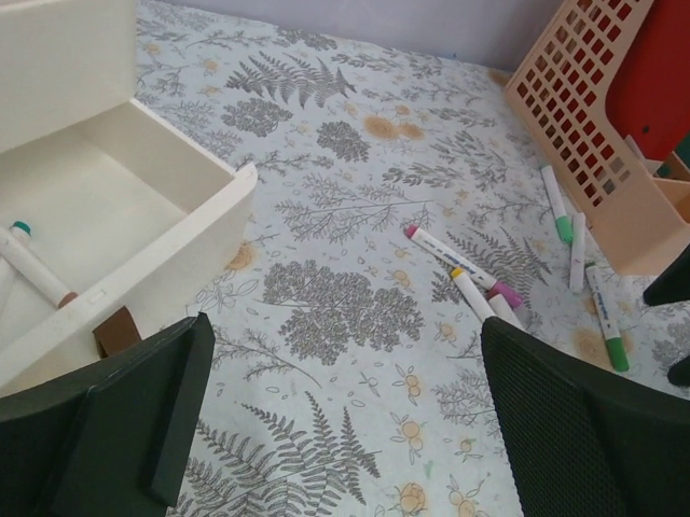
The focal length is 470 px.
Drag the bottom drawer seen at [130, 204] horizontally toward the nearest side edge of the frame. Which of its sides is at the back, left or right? right
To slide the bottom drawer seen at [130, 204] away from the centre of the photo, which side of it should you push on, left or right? right
